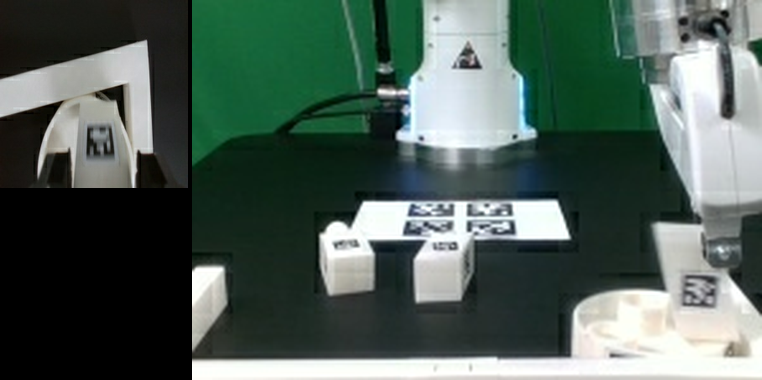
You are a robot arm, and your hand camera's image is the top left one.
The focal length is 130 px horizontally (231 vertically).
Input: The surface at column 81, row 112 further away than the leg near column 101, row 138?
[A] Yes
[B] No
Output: A
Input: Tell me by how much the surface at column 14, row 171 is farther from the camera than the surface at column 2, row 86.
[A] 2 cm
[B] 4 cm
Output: B
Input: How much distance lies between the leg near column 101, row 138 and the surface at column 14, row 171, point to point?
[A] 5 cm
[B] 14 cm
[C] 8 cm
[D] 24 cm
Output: B
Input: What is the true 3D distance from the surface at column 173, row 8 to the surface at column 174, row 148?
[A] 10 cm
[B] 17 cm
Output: A
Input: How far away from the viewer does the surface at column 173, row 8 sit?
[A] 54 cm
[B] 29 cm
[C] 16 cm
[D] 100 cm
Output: C
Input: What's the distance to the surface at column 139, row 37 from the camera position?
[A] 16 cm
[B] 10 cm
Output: A
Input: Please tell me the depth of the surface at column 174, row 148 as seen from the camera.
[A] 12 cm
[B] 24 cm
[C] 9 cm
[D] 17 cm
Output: D
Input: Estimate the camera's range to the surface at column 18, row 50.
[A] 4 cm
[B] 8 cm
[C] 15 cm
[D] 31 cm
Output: C
